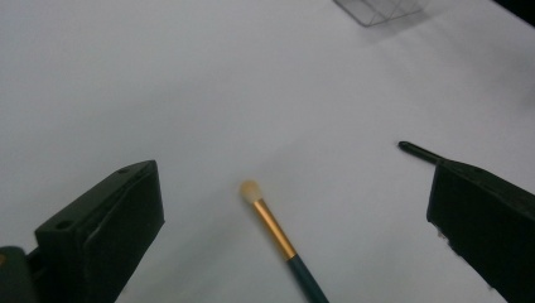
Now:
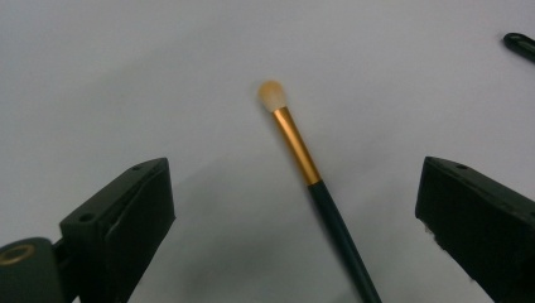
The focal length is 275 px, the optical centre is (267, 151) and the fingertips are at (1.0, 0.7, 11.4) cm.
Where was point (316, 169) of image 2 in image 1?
[291, 245]
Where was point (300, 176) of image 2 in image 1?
[279, 253]
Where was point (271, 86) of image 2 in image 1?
[250, 184]
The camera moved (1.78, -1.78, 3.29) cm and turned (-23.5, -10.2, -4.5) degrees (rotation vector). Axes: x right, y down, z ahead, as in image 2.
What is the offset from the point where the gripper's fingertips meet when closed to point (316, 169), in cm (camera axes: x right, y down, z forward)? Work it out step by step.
Match in image 1: (291, 245)
Lens distortion: small
With the camera's turn undone = (291, 245) rotated by (23.5, 10.2, 4.5) degrees = (337, 133)
Parallax in y = 133 - 169 = -36 px
Pixels from centre = 133 - 151 = -18 px
Depth = (focal length * move down - pixels from centre * move ahead) / parallax = (275 * (-1.78) - (-18) * 3.29) / (-36) = (-489.5 - (-59.22)) / (-36) = -430.28 / (-36) = 12.0 cm
Right of the camera = (x - centre x) * depth / focal length = (316 - 267) * 12.0 / 275 = 2.1 cm
Down from the camera = (y - centre y) * depth / focal length = (169 - 151) * 12.0 / 275 = 0.8 cm
Offset = (right, down, depth) - fingertips = (2.1, 0.8, 12.0) - (1.0, 0.7, 11.4) = (1.1, 0.1, 0.6) cm
Is that point where the fingertips would close? maybe
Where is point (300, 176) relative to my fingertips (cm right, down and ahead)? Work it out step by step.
Match in image 1: (279, 253)
Lens distortion: small
With the camera's turn undone = (279, 253) rotated by (23.5, 10.2, 4.5) degrees = (324, 139)
Parallax in y = 139 - 176 = -37 px
Pixels from centre = 139 - 151 = -12 px
Depth = (focal length * move down - pixels from centre * move ahead) / parallax = (275 * (-1.78) - (-12) * 3.29) / (-37) = (-489.5 - (-39.48)) / (-37) = -450.02 / (-37) = 12.2 cm
Right of the camera = (x - centre x) * depth / focal length = (300 - 267) * 12.2 / 275 = 1.5 cm
Down from the camera = (y - centre y) * depth / focal length = (176 - 151) * 12.2 / 275 = 1.1 cm
Offset = (right, down, depth) - fingertips = (1.5, 1.1, 12.2) - (1.0, 0.7, 11.4) = (0.5, 0.4, 0.8) cm
Is that point where the fingertips would close? maybe
